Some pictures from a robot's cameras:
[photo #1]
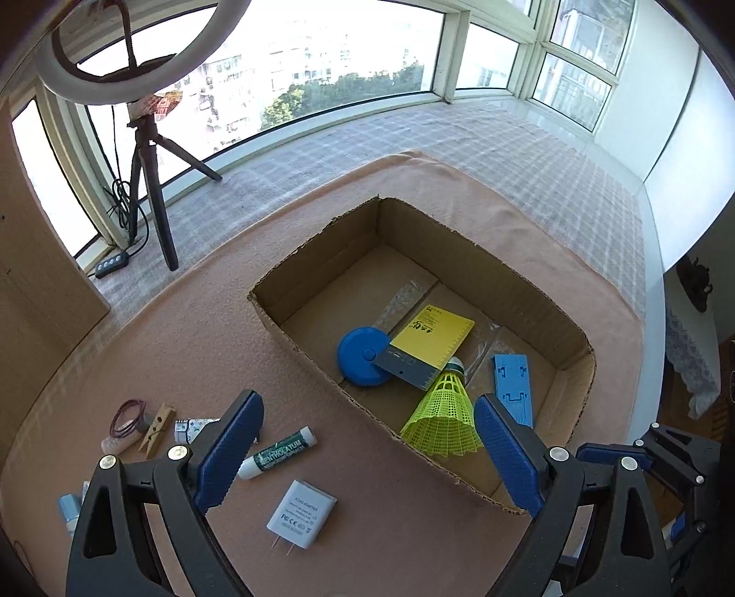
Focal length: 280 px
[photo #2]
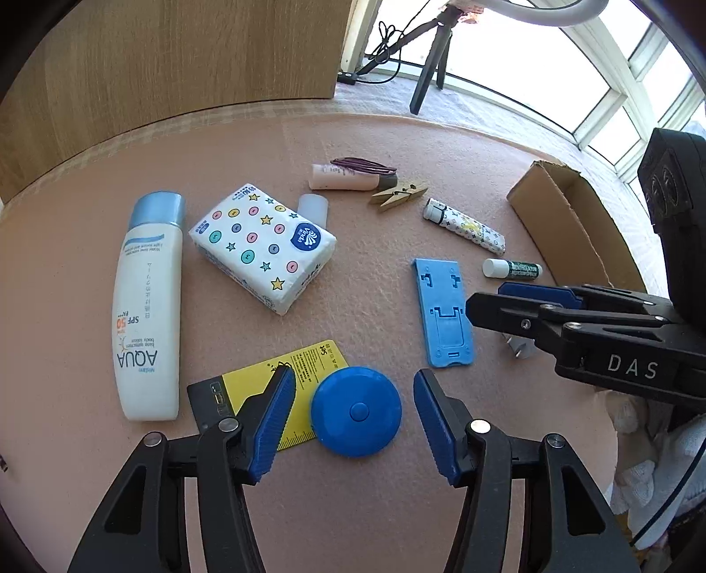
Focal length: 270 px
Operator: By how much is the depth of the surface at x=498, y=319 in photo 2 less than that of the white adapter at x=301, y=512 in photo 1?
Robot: 35 mm
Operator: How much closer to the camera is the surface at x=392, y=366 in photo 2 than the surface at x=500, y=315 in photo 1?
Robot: 100 mm
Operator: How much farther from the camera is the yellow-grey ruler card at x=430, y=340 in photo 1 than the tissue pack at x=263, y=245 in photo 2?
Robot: 96 mm
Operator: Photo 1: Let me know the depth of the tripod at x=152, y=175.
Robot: 227 mm
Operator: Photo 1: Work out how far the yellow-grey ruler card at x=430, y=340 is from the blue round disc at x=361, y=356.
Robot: 61 mm
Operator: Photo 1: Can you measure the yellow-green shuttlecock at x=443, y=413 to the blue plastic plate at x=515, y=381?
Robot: 99 mm
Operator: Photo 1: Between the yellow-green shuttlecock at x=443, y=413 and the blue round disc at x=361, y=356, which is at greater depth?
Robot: the blue round disc
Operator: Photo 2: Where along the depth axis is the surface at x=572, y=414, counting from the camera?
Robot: 178 mm
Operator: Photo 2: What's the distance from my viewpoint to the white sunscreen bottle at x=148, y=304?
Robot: 115 mm
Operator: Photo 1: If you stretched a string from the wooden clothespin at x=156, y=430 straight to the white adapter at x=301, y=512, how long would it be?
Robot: 149 mm
